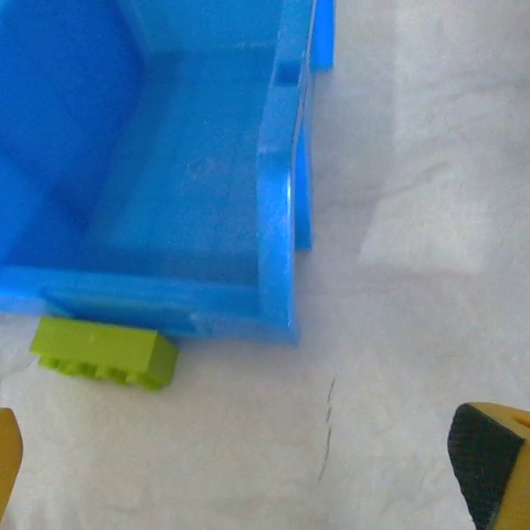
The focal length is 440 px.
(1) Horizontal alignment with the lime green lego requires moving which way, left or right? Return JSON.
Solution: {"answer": "left"}
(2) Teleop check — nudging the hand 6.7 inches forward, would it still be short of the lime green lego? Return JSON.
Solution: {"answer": false}
